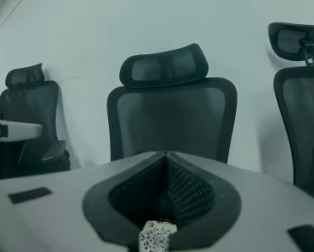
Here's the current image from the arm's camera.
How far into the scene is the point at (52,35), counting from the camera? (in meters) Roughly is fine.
about 0.67 m

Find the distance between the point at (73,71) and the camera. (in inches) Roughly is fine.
about 28 in

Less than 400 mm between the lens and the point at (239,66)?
no

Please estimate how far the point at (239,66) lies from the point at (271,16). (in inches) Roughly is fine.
about 13 in

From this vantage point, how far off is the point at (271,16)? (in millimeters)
about 338 mm

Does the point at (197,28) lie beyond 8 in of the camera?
yes

